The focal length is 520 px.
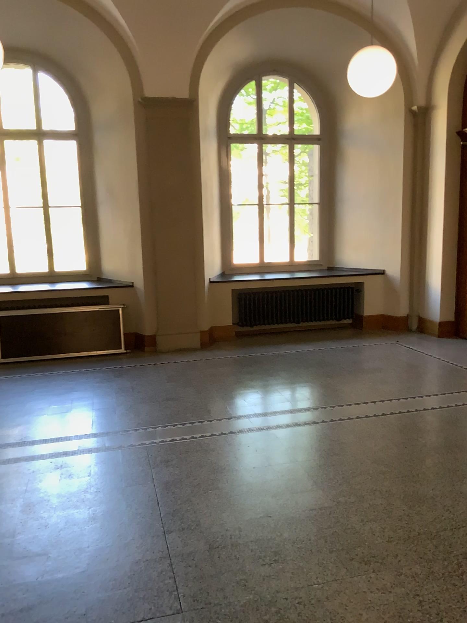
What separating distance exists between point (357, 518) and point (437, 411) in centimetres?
189

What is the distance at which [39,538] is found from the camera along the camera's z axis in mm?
2775

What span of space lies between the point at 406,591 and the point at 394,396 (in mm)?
2665

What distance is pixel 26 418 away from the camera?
4.48 metres

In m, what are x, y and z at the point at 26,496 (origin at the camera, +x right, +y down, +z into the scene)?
(-1.28, 1.19, 3.21)

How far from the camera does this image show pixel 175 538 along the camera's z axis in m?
2.74

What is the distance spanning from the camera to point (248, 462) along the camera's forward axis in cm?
360

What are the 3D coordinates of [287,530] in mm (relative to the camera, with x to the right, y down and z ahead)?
(292, 1211, 2777)

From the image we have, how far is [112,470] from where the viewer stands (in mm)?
3539

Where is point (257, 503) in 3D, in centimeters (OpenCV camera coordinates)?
(15, 117, 305)

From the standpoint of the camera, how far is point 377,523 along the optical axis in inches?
111

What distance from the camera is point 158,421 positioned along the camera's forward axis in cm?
444

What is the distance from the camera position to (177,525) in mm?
2852

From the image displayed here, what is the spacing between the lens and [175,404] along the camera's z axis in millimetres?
4871

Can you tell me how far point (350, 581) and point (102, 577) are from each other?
1.16m
